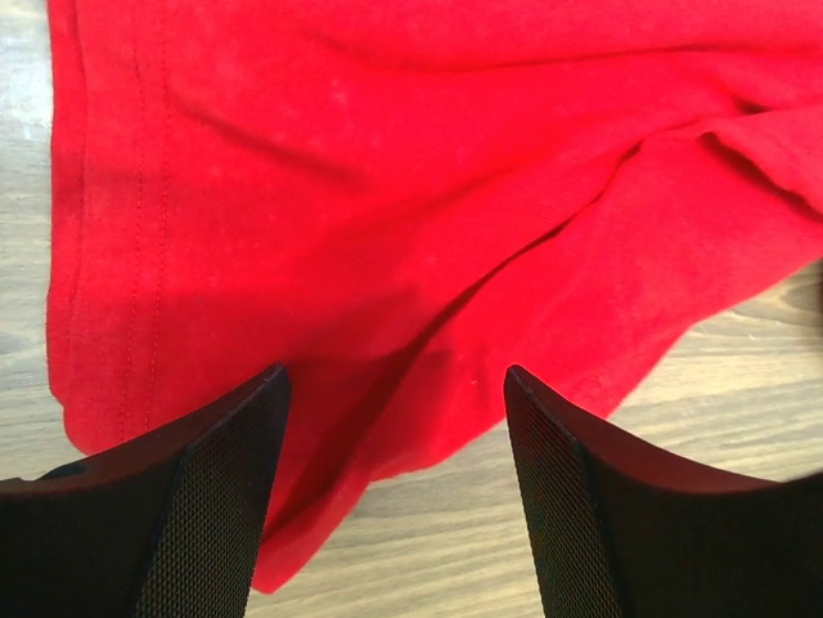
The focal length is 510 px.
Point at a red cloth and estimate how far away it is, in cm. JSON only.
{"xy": [399, 200], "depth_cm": 15.6}
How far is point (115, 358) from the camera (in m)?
0.143
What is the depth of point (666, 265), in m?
0.185
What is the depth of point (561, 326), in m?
0.181
